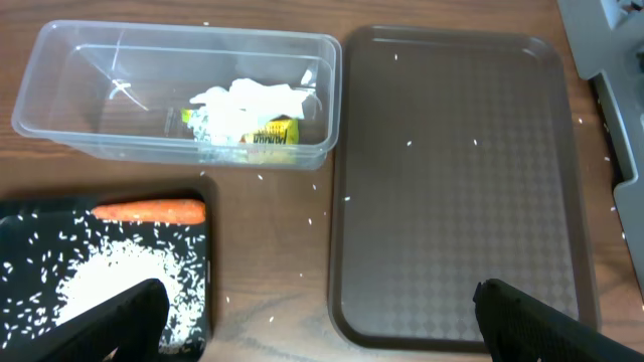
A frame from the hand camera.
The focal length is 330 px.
To be level with the carrot at pixel (175, 211), the gripper must still advance 9.4 inches.
The carrot at pixel (175, 211) is positioned to the gripper's left.
